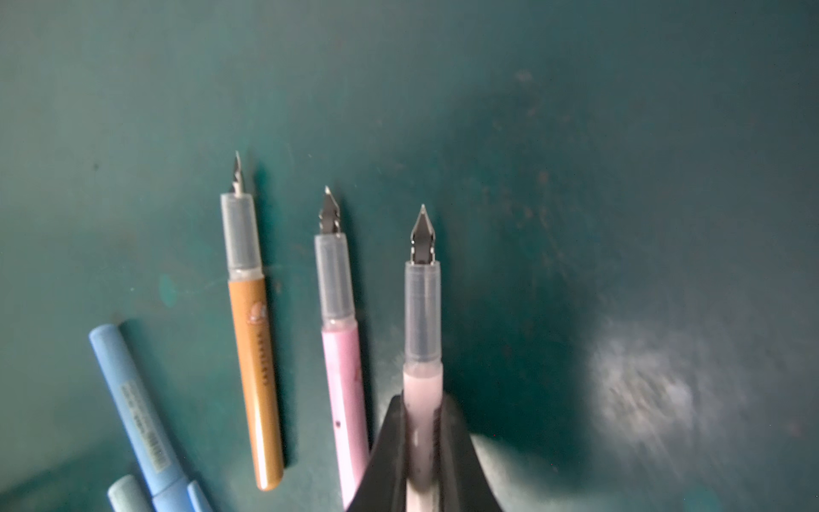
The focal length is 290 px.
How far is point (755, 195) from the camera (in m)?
0.069
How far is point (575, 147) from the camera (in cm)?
7.9
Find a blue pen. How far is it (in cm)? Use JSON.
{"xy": [177, 495], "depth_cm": 13.2}
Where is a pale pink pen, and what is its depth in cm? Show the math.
Position in the image: (339, 326)
Edge pixels: (323, 349), (359, 346)
Size in pixels = sqrt((359 - 323)^2 + (349 - 346)^2) = 36 px
True size ≈ 1.2 cm
Distance = focal length * true size / size in pixels = 290 * 1.2 / 36 = 9.7 cm
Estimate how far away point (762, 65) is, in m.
0.066
